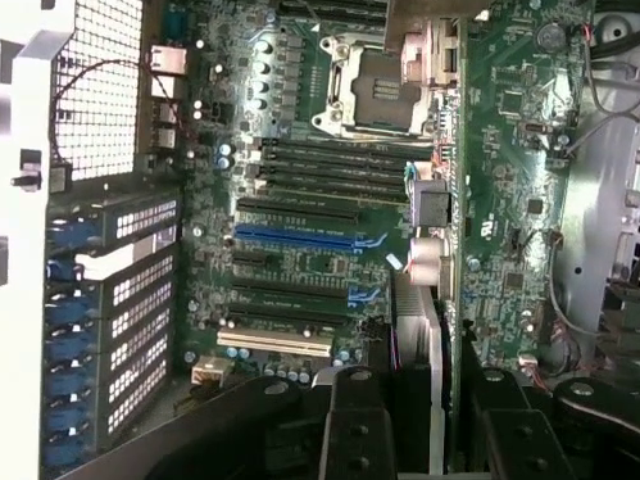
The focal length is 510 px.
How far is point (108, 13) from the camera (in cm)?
28.7
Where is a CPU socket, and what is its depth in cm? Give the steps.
Pixel: (370, 103)
Opposite edges: (371, 139), (379, 38)
Apparent size = sqrt((379 - 371)^2 + (139 - 38)^2) = 101 px
Physical size: about 7.3 cm
Depth = focal length * physical size / apparent size = 510 * 7.3 / 101 = 36.9 cm
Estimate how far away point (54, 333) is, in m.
0.263
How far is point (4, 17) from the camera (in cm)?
37.9
